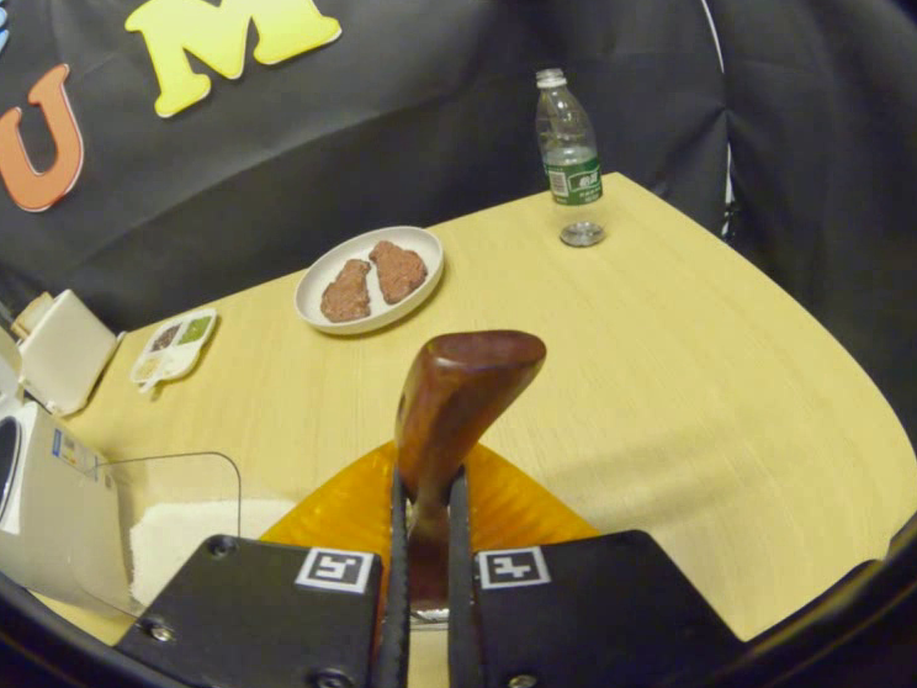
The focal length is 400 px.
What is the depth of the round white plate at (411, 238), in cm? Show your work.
Physical size ≈ 20.7 cm
Edges: (300, 313), (441, 249)
Apparent size = √((441 - 300)² + (313 - 249)²) = 155 px
Distance from the camera = focal length × physical size / apparent size = 400 × 20.7 / 155 = 53.4 cm
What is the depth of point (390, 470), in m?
0.11
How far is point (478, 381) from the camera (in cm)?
7.9
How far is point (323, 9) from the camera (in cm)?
48.9
